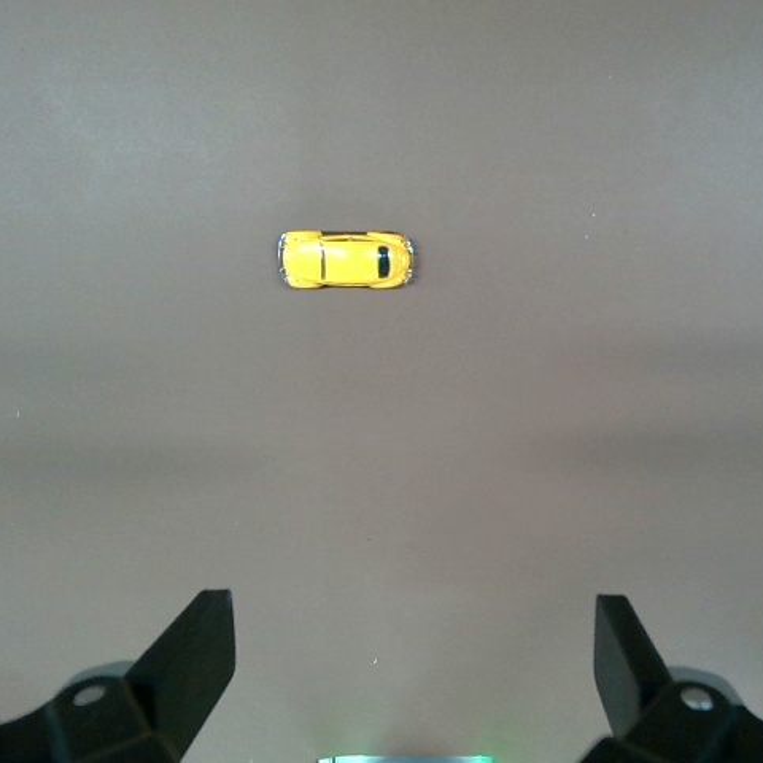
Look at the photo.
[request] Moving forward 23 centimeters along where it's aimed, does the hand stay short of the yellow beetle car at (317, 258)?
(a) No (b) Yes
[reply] b
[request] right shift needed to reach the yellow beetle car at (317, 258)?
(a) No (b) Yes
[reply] a
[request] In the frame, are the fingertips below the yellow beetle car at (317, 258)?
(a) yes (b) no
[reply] a
